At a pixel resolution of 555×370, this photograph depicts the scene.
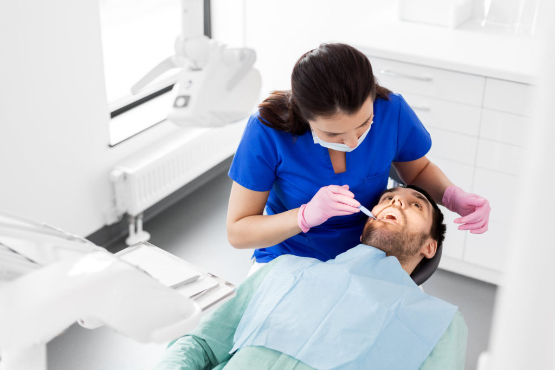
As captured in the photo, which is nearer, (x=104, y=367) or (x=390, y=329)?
(x=390, y=329)

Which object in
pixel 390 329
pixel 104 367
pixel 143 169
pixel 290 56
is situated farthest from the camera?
pixel 290 56

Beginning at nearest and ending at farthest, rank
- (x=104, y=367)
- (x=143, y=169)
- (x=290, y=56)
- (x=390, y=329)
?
(x=390, y=329), (x=104, y=367), (x=143, y=169), (x=290, y=56)

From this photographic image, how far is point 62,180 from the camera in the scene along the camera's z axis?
8.26 ft

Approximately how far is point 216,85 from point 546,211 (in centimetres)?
62

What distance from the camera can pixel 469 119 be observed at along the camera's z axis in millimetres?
2424

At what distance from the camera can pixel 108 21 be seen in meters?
3.02

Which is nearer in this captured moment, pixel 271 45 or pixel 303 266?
pixel 303 266

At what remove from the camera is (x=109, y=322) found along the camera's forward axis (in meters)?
0.65

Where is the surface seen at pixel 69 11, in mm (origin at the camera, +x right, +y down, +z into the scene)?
(-829, -692, 2328)

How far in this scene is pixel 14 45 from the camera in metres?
2.15

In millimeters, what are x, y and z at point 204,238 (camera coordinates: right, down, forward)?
(-370, 272, 2969)

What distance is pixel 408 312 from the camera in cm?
150

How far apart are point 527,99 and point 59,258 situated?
193 cm

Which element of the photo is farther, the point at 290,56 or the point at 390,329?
the point at 290,56

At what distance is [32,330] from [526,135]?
0.51 metres

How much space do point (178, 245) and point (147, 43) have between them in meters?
1.15

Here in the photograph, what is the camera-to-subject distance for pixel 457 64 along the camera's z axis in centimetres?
235

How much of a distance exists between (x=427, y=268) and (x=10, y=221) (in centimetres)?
126

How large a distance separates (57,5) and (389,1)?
1.59 metres

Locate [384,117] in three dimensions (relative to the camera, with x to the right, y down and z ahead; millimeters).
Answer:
(311, -196, 1708)

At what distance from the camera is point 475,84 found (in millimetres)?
2355

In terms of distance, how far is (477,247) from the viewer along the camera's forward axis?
8.65 ft
